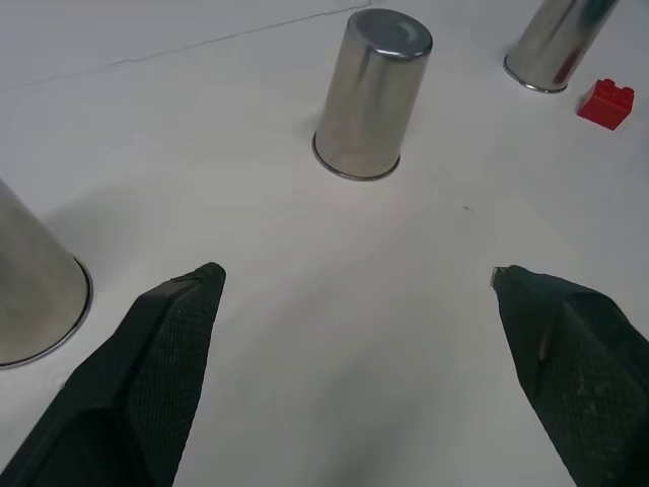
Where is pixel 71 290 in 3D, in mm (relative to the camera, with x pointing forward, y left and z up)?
(179, 114, -21)

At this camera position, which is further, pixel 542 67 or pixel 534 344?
pixel 542 67

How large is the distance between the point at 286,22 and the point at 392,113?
17.8 cm

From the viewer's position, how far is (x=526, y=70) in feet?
1.12

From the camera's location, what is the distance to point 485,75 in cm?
34.4

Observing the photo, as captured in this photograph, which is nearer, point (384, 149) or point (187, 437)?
point (187, 437)

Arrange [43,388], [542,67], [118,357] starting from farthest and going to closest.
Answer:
[542,67] > [43,388] > [118,357]

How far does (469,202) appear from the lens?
0.26 m

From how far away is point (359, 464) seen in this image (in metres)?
0.15

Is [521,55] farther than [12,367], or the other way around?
[521,55]

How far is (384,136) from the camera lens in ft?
0.78

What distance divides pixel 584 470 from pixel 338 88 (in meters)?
0.21

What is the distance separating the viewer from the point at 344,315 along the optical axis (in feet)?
0.64

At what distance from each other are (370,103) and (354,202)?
58 millimetres

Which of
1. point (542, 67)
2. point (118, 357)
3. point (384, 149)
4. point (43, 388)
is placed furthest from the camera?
point (542, 67)

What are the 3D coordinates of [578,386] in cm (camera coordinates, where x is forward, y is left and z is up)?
(6.7, -4.3, -2.4)

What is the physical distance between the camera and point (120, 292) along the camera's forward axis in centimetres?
19.3

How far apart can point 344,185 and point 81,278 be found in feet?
0.50

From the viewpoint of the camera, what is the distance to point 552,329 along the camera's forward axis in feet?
0.24

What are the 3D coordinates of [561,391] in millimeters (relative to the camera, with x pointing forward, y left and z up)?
(71, -43, -26)

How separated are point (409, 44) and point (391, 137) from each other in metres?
0.05

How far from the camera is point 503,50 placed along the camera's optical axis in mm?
373

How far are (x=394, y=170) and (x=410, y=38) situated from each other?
0.08 m
